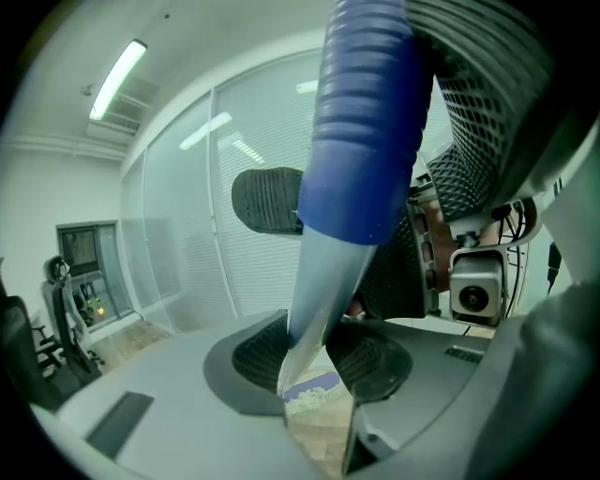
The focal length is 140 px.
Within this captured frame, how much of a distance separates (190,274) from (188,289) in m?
0.170

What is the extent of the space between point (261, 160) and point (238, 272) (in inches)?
27.70

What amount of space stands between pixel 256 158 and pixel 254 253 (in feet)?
1.859

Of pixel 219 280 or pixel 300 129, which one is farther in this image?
pixel 219 280

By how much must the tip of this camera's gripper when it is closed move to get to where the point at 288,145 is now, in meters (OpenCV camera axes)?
(-0.100, -0.583, 0.595)

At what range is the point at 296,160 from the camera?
0.706 metres

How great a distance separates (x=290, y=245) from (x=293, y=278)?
194mm

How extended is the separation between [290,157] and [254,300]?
2.955 ft

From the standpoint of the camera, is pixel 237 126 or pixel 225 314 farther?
pixel 225 314

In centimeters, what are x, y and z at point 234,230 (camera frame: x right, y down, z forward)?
(-43.3, -6.3, 82.6)

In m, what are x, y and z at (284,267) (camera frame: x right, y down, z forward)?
(-0.114, 0.155, 0.788)

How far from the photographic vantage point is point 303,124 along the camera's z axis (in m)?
0.673

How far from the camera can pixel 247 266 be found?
0.837 meters

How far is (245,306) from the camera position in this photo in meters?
0.885

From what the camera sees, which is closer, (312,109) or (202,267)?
(312,109)

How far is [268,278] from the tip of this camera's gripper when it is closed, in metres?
0.764

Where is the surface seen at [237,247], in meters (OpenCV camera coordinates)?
(-0.418, 0.042, 0.834)

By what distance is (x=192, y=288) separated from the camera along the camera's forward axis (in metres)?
0.989

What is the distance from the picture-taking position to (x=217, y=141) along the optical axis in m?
0.789

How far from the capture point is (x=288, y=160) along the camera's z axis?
0.715 meters

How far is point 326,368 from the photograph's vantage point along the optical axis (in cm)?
72.1

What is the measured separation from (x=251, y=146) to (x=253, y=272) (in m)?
0.777

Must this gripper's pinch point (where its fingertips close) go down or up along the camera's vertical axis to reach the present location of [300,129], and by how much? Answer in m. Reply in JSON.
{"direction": "up", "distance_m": 0.676}

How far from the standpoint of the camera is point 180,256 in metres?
0.978
